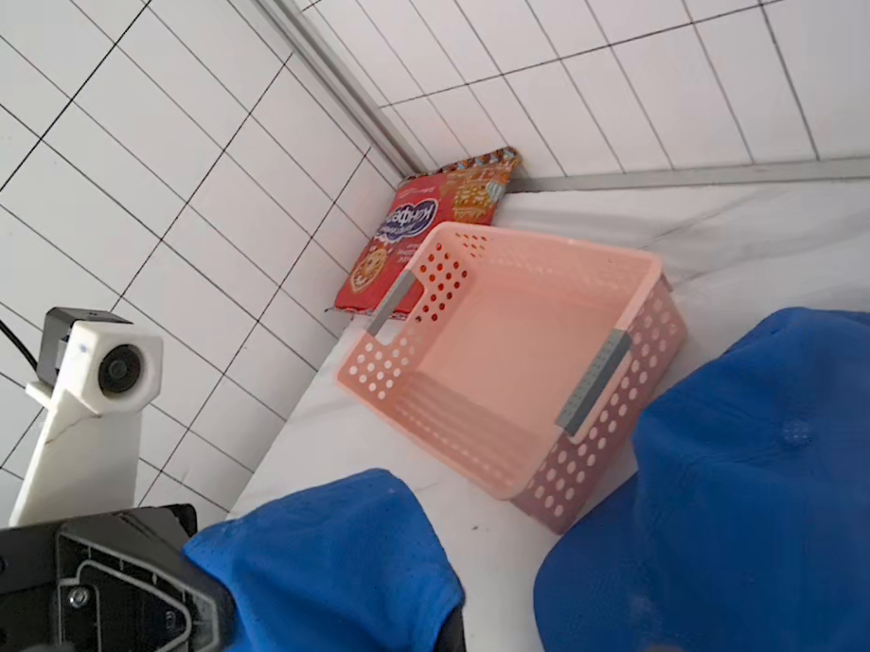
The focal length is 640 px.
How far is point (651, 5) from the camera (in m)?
0.53
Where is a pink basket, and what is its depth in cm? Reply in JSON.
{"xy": [588, 469], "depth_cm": 49.2}
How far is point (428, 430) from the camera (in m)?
0.66
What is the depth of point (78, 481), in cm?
25.0
